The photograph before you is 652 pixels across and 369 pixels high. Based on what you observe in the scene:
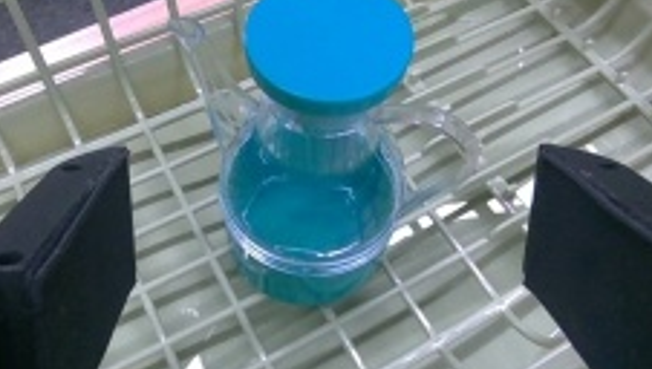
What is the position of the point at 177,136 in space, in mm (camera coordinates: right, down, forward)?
(-68, -22, 279)

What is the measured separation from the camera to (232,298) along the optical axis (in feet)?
0.796

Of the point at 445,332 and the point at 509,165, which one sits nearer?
the point at 445,332

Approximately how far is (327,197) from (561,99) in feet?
0.561

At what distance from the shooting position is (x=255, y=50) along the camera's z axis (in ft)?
0.495

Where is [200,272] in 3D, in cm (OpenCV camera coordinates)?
(-5.0, 3.5, 25.0)

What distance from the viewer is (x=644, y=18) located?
1.015ft

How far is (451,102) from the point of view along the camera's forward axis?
11.85 inches

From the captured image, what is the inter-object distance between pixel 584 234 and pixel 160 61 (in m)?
0.229

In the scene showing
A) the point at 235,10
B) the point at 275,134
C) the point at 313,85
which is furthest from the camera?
the point at 235,10

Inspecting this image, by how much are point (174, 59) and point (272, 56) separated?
0.480 feet

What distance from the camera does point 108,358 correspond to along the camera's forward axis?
236 millimetres

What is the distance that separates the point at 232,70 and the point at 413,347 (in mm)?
150

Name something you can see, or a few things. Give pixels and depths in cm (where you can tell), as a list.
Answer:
- round blue lid (330,44): 15.4 cm
- small clear jug (315,214)

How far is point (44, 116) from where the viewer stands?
0.867ft

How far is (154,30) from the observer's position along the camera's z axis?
263 mm

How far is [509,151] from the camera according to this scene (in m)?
0.291

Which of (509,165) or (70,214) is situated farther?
(509,165)
